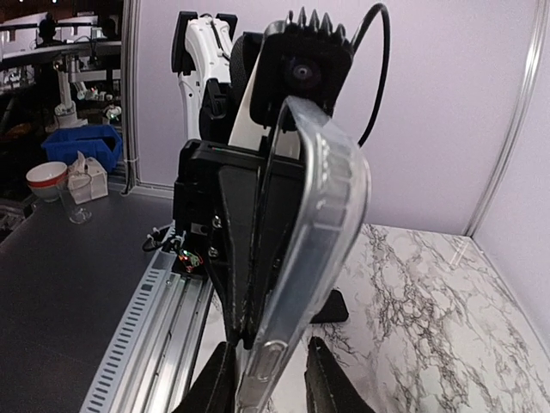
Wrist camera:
Please tell me whether the point at (214, 47) or the point at (370, 157) is farther from the camera. -> Depth comparison of the point at (214, 47) and the point at (370, 157): the farther is the point at (370, 157).
Report the depth value at the point at (261, 28). -> The z-distance from the camera to the point at (261, 28) is 23 inches.
I'd like the distance from the camera to the point at (67, 362). -> Along the camera's viewing axis, the point at (67, 362) is 12 inches out.
Give me the range from the camera to the point at (82, 145). -> Along the camera's viewing axis, the point at (82, 145) is 29 inches out.
The point at (460, 364) is how far from the camera? -> The depth of the point at (460, 364) is 15 inches.
I want to know how far the point at (202, 36) is from the camera. -> The range from the camera to the point at (202, 36) is 14 inches.
